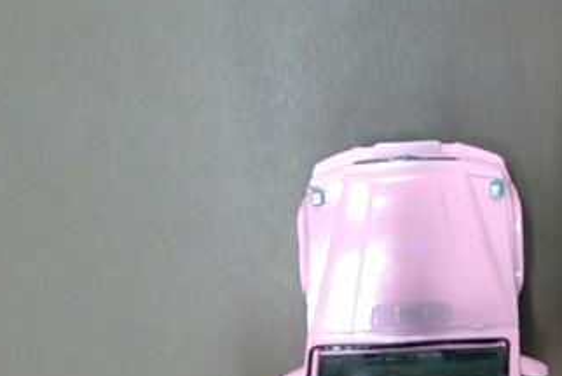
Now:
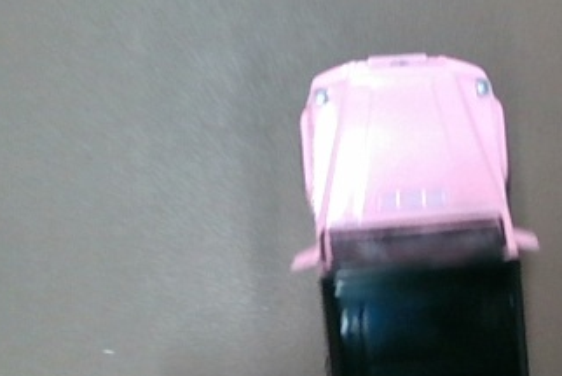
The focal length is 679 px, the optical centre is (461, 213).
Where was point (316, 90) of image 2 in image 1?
moved
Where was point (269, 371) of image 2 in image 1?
out of view
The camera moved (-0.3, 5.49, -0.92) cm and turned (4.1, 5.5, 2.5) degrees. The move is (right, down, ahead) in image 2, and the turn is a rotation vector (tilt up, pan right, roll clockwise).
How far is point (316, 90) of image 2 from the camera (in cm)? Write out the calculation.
Match in image 1: it moved, so can't triangulate
Depth by eye ≈ 15.3 cm
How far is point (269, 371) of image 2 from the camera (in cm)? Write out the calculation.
Match in image 1: out of view, so can't triangulate
Depth by eye ≈ 17.9 cm
